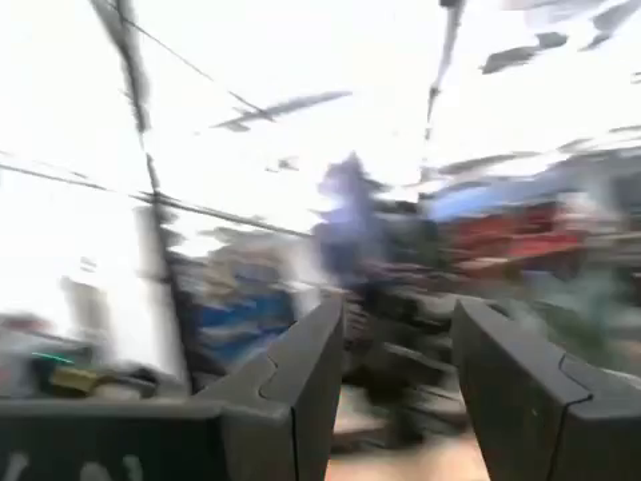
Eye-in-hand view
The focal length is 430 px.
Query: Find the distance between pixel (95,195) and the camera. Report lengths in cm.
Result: 293.0
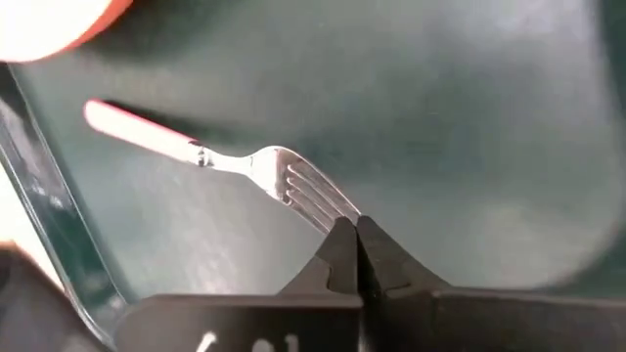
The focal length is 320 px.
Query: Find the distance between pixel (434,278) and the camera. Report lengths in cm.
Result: 6.5
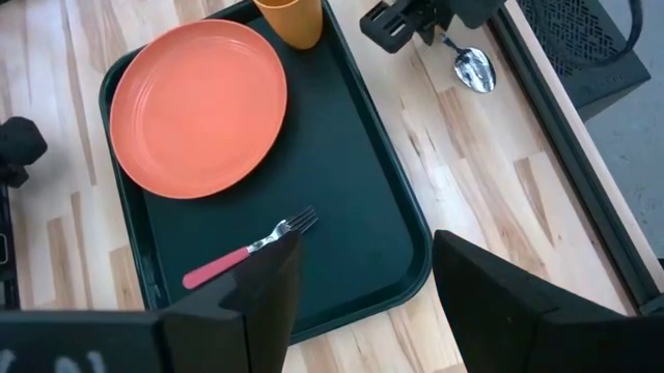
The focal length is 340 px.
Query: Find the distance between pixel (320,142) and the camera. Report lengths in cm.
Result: 42.7
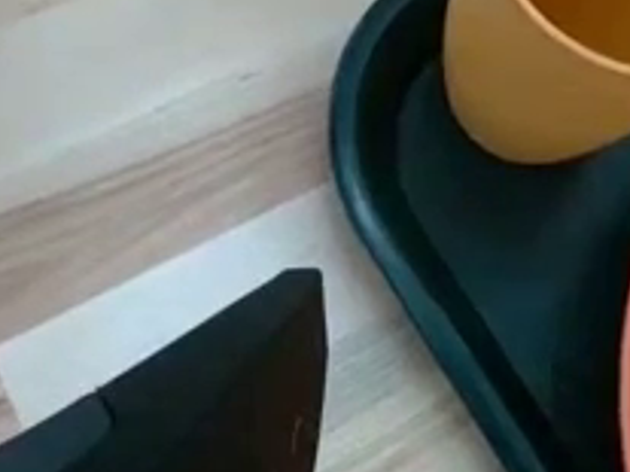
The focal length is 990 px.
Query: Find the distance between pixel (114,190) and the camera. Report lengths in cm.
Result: 29.9
